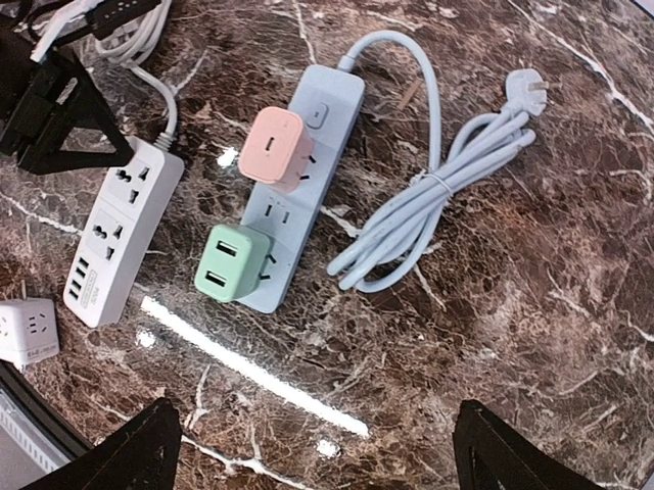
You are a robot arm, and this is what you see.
Would a robot be mistaken if it reported that the white power strip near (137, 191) appears right of the green charger in the camera image?
Answer: Yes.
To push the white power strip off the nearer of the photo's left and right edges, which side of it do I poke, left or right?
Answer: Right.
